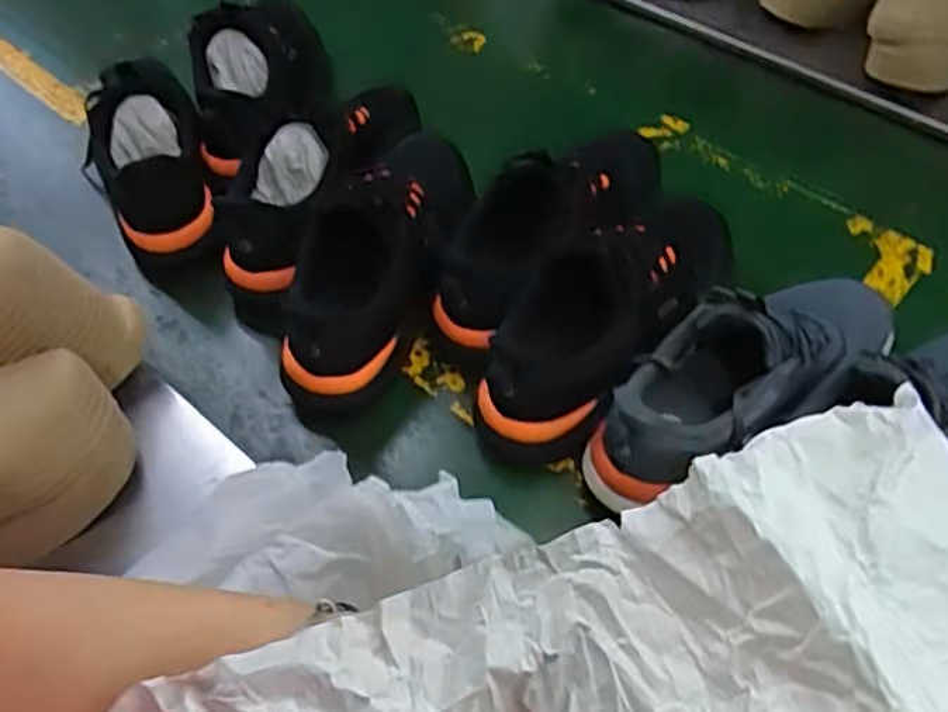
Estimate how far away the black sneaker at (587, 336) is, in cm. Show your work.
Edges: (704, 201), (482, 427)
Physical span across the view ≈ 26.5 cm
Span in the image = √((704 − 482)² + (427 − 201)²) = 317 px
Focal length ≈ 810 px
Distance from the camera = focal length × physical span ÷ span in the image = 810 × 26.5 ÷ 317 = 67.7 cm
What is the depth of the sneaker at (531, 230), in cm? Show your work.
Edges: (437, 346), (653, 142)
Physical span across the view ≈ 27.4 cm
Span in the image = √((653 − 437)² + (346 − 142)²) = 297 px
Distance from the camera = focal length × physical span ÷ span in the image = 810 × 27.4 ÷ 297 = 74.7 cm
